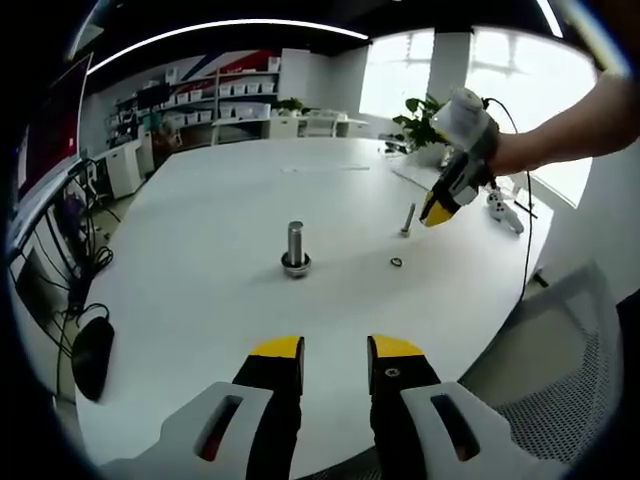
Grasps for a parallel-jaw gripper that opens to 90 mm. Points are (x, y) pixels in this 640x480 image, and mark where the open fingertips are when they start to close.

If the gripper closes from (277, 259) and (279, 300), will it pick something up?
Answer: No

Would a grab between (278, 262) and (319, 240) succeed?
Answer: Yes

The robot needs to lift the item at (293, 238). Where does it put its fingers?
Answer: [[275, 237], [320, 254]]

